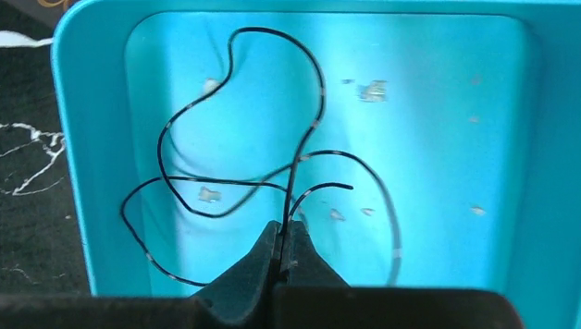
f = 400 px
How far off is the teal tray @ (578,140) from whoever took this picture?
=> 5.8 in
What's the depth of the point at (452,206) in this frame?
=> 7.6 in
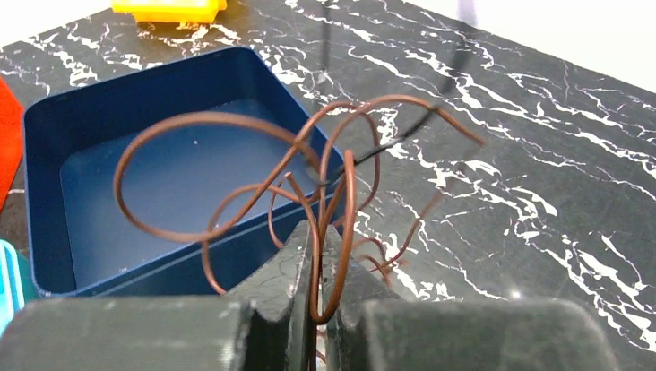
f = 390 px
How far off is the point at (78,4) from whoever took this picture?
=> 19.7 in
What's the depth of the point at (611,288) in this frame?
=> 10.0 in
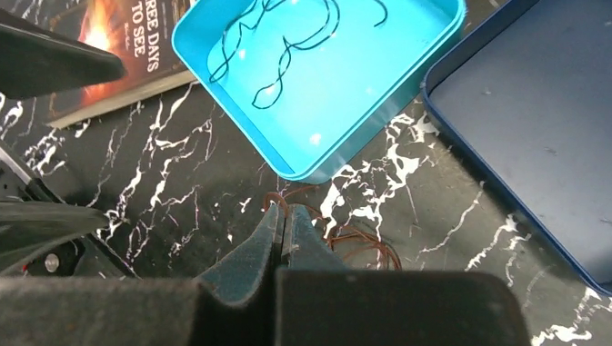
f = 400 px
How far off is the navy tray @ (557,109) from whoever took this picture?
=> 11.2 in
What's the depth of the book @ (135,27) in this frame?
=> 16.8 in
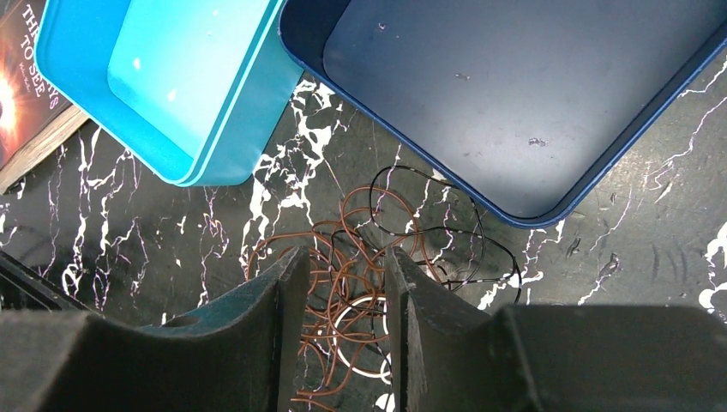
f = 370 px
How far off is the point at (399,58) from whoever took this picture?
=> 9.4 in
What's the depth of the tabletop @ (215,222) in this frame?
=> 12.1 in
